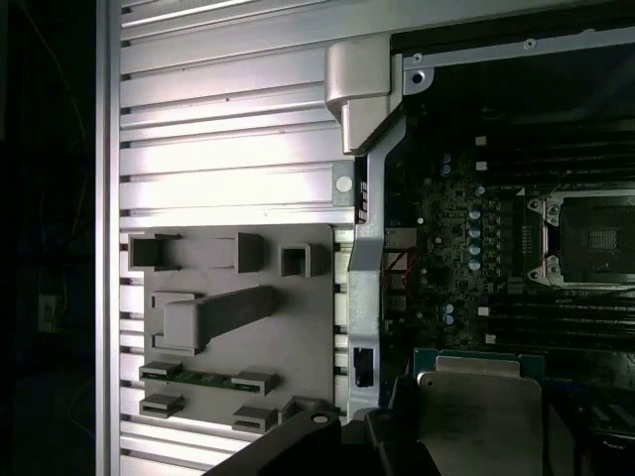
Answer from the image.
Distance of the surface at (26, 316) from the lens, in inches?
63.4
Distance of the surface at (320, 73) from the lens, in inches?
13.7
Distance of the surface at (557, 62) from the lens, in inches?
6.8
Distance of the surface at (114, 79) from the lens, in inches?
15.9
